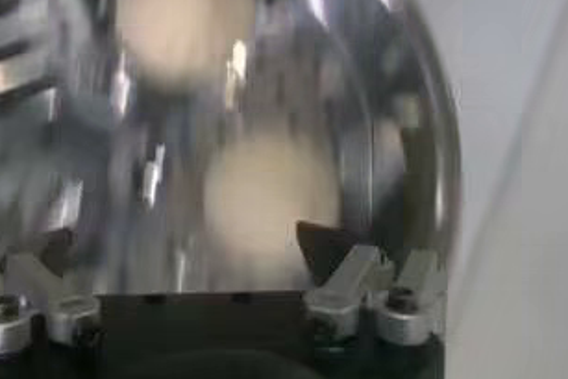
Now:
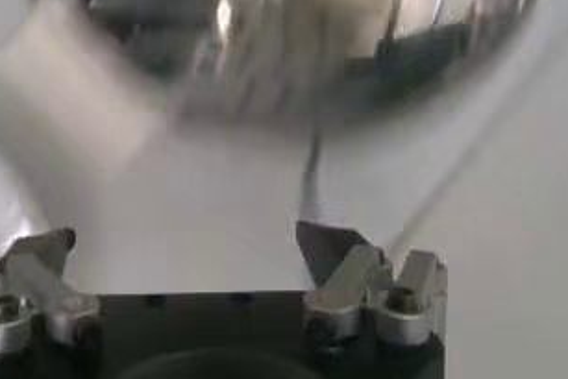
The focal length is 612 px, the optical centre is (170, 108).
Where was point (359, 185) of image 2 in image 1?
hidden
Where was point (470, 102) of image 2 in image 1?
[461, 208]
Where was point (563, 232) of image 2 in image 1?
out of view
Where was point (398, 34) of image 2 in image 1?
hidden
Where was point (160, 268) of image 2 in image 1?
out of view
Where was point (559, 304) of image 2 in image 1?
out of view
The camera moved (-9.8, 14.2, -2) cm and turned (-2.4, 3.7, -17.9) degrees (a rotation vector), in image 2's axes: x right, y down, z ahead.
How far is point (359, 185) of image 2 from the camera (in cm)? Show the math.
In image 1: hidden, so can't triangulate
Depth by eye ≈ 55.3 cm
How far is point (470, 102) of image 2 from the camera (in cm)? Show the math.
In image 1: (461, 208)
Lens distortion: small
Corrected for the turn = (461, 208) rotated by (2.4, -3.7, 17.9) degrees = (373, 255)
Parallax in y = 255 − 102 = 153 px
Pixels from centre = 255 − 108 = 147 px
Depth = (focal length × move down − pixels from centre × move ahead) / parallax = (612 × 14.2 − 147 × (-2)) / 153 = (8690.4 − (-294)) / 153 = 8984.4 / 153 = 58.7 cm
